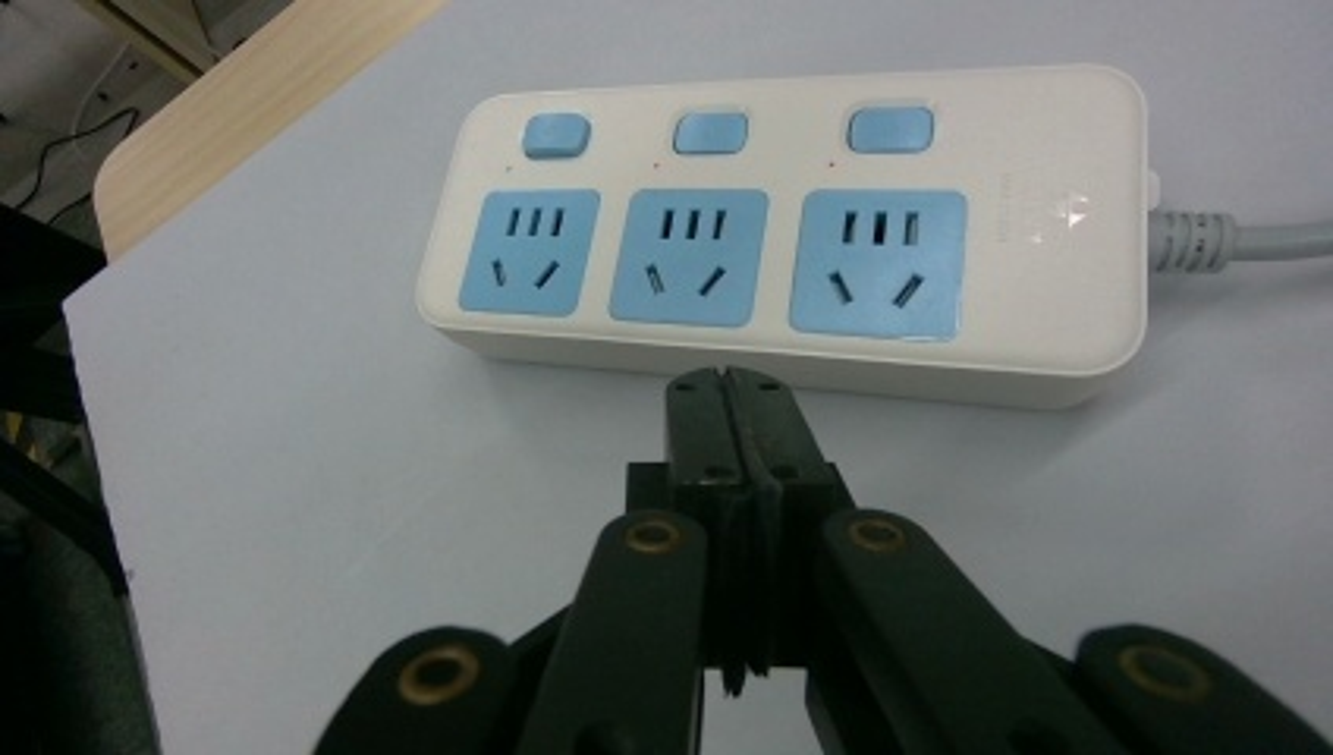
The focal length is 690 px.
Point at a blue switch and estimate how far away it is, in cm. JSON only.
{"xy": [891, 130], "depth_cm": 15.2}
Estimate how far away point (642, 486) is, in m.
0.09
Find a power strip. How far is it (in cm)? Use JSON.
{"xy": [869, 234], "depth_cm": 14.7}
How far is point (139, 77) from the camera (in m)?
1.57
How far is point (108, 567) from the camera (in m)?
1.11
